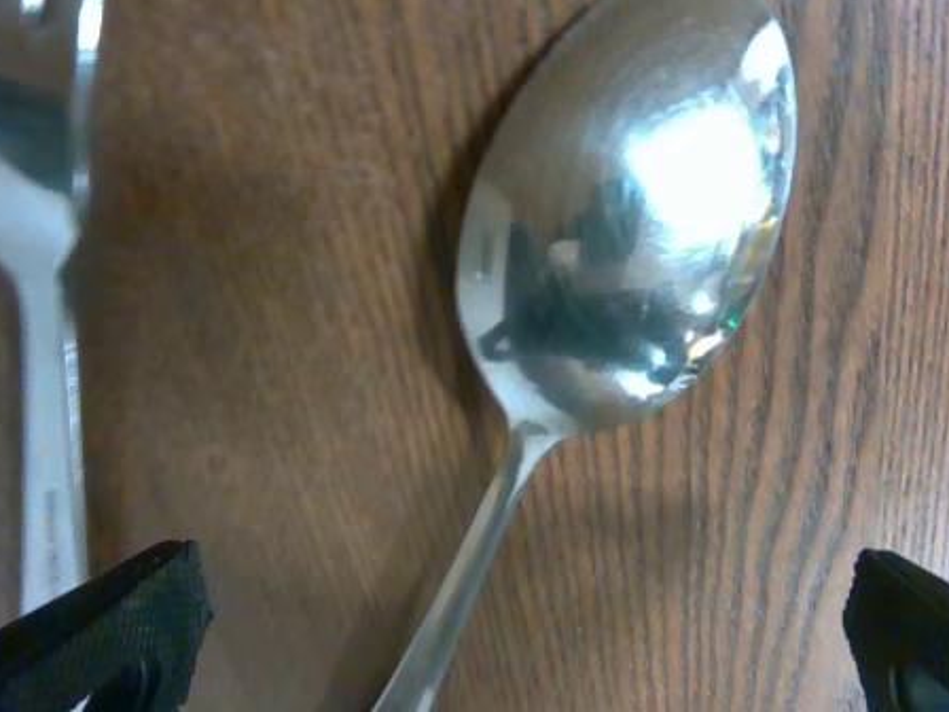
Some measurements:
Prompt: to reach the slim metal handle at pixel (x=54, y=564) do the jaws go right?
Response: nope

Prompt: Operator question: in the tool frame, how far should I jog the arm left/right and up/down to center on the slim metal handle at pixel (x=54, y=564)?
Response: Move 9.6 cm left and 3.2 cm down.

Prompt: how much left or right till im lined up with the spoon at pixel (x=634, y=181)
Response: Maybe 1.5 cm right.

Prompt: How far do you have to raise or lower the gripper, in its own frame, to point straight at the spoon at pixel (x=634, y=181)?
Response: Go 5.1 cm up.

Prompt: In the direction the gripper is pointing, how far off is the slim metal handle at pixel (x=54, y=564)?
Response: Approx. 3.5 cm.

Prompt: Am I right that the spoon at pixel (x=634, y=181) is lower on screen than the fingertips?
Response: Nope.

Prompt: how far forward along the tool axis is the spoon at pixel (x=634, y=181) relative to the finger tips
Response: Something like 1.8 cm.

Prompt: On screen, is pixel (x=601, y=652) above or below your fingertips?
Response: In the image, pixel (x=601, y=652) is below the fingertips.

